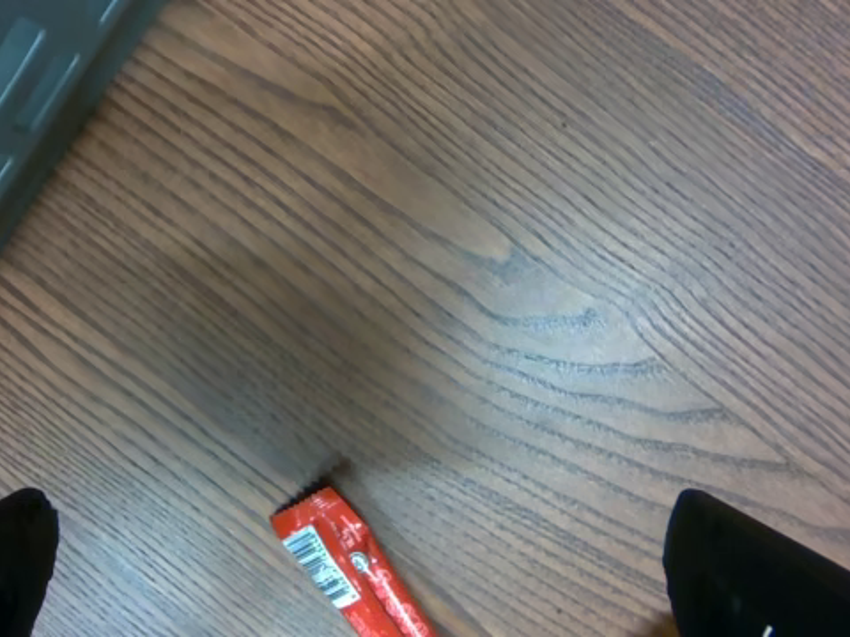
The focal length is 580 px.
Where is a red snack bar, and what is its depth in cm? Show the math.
Pixel: (321, 528)
Endpoints: (326, 595), (381, 552)
Span in the image = √((381 − 326)² + (595 − 552)²) = 70 px
Real span ≈ 2.7 cm
Depth = focal length × real span ÷ span in the image = 580 × 2.7 ÷ 70 = 22.4 cm
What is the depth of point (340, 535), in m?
0.214
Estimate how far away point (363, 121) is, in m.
0.211
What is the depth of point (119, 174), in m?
0.217
